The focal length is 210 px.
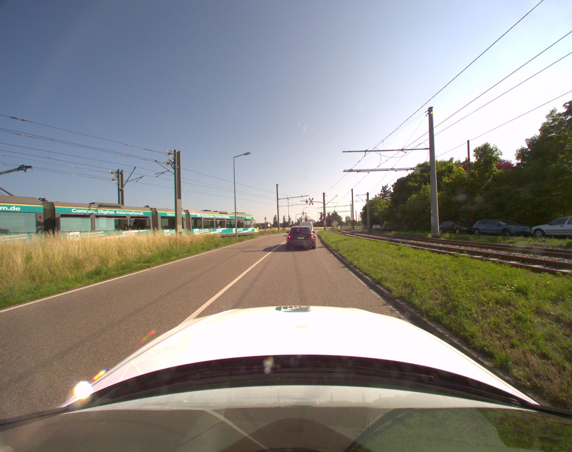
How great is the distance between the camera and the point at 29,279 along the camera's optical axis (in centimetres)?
601

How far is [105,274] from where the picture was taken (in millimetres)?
6684

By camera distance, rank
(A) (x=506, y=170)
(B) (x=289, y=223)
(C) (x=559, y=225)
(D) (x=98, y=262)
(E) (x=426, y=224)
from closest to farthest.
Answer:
(D) (x=98, y=262) < (C) (x=559, y=225) < (A) (x=506, y=170) < (E) (x=426, y=224) < (B) (x=289, y=223)

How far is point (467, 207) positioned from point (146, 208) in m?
31.9

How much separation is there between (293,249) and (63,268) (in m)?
9.91

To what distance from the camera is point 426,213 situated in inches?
1222

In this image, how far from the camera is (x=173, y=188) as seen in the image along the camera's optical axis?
644 inches

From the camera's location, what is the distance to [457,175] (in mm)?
25251

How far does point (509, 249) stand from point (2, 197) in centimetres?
2643

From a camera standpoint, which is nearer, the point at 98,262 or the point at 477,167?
the point at 98,262

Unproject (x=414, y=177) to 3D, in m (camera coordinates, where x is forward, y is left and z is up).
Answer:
(39.55, -23.09, 8.69)

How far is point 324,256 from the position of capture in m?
10.2

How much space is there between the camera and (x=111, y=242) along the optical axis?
9815mm

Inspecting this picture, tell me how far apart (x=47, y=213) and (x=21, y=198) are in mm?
1389

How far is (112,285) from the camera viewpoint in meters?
5.79

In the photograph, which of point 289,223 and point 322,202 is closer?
point 322,202

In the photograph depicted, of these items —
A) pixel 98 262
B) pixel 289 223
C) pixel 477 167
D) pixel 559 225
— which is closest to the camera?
pixel 98 262

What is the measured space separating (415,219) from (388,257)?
31.6 m

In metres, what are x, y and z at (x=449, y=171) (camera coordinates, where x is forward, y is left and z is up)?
(36.64, -27.30, 8.93)

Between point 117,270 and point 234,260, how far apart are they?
13.3 ft

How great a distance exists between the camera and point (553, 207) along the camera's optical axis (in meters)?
17.6

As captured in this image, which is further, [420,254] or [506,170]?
[506,170]

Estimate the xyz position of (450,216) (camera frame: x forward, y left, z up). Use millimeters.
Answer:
(28761, -21569, 1136)
